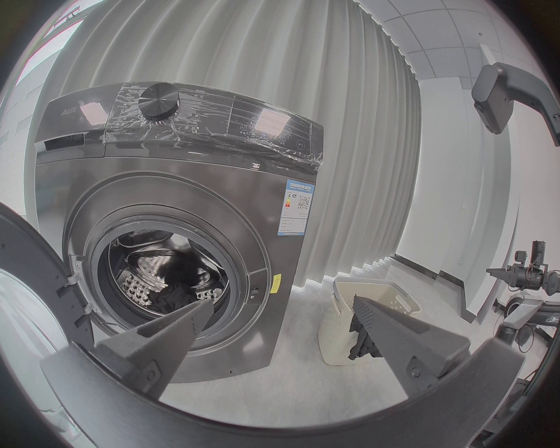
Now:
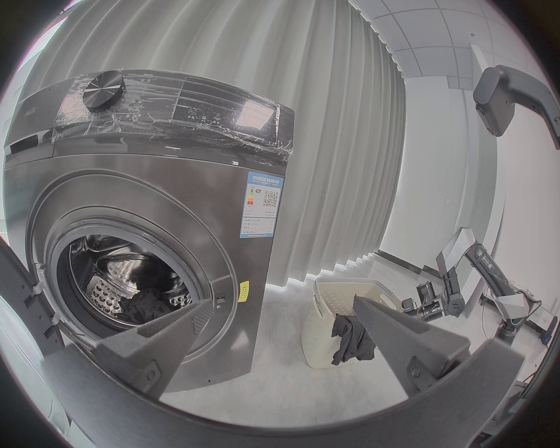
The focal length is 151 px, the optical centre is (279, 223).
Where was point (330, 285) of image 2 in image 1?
[348, 285]
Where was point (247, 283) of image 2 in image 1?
[279, 275]
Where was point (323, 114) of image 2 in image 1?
[341, 121]
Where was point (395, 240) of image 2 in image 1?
[412, 245]
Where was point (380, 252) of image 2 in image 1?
[396, 256]
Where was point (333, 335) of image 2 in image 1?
[351, 330]
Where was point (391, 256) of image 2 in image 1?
[407, 260]
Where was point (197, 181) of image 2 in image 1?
[246, 186]
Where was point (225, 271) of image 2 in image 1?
[262, 264]
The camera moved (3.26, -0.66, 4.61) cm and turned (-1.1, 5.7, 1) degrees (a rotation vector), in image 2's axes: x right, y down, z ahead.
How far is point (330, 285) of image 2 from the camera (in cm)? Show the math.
Match in image 1: (348, 285)
Lens distortion: too large to triangulate
Depth by eye ≈ 64.1 cm
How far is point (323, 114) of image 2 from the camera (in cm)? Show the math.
Match in image 1: (341, 121)
Lens distortion: too large to triangulate
Depth by eye ≈ 73.3 cm
